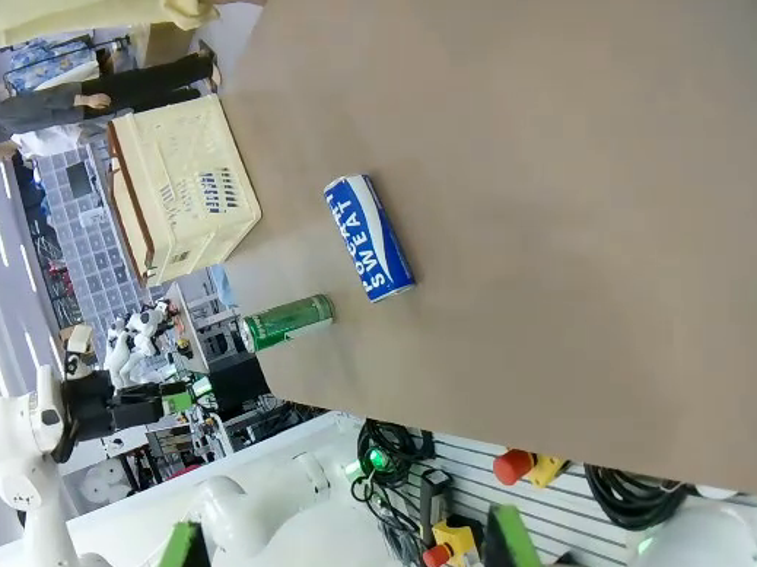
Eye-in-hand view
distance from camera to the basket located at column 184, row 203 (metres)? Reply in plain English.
From the viewpoint of this photo, the basket located at column 184, row 203 is 0.794 m away.
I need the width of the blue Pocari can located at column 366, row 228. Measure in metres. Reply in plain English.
The blue Pocari can located at column 366, row 228 is roughly 0.051 m across.
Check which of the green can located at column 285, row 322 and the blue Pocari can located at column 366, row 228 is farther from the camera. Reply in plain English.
Of the green can located at column 285, row 322 and the blue Pocari can located at column 366, row 228, the one farther from the camera is the green can.
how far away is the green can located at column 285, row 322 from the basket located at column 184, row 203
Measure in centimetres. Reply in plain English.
Measured point to point, the basket located at column 184, row 203 and the green can located at column 285, row 322 are 26.8 cm apart.
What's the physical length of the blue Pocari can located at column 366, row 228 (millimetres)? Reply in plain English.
Taking its longest dimension, the blue Pocari can located at column 366, row 228 measures about 129 mm.
